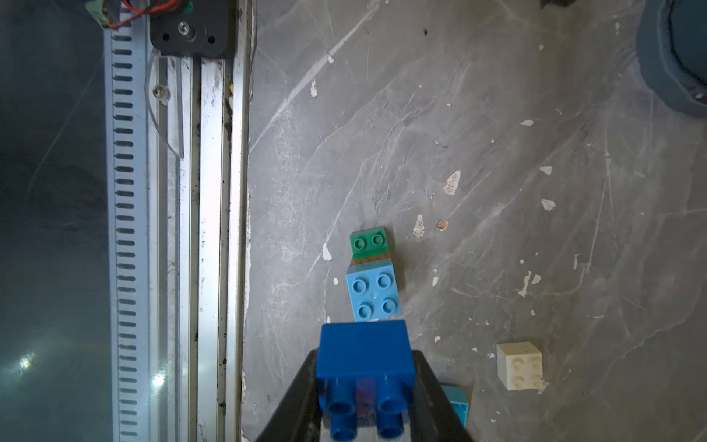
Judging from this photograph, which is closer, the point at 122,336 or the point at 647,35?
the point at 647,35

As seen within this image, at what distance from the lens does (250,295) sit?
0.25 m

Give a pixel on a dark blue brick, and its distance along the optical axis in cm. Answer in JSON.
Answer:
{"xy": [363, 352], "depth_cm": 8.0}

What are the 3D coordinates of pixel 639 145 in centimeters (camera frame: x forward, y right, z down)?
(22.3, 25.0, -6.5)

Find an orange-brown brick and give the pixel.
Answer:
(372, 259)

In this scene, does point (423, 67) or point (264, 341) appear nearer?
point (423, 67)

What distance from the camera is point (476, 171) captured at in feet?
0.76

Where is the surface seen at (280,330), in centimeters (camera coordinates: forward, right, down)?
(25.0, -8.1, 10.1)

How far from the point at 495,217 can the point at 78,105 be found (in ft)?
1.34

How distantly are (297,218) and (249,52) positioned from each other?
149mm

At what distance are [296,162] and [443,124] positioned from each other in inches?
5.52

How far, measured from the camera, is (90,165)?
242mm

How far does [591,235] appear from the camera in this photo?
9.09 inches

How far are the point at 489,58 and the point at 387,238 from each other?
176mm

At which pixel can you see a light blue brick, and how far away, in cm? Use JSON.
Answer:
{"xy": [373, 294], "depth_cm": 17.1}

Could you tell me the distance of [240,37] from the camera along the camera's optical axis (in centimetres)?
22.6

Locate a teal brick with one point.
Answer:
(456, 399)

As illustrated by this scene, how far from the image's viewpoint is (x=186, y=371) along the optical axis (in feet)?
0.83

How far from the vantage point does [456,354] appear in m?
0.24

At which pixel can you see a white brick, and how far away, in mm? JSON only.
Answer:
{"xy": [519, 365], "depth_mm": 224}

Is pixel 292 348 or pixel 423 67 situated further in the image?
pixel 292 348

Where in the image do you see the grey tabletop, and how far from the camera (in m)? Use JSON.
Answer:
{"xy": [497, 114], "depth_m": 0.225}

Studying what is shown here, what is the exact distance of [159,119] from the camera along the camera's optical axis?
235 mm
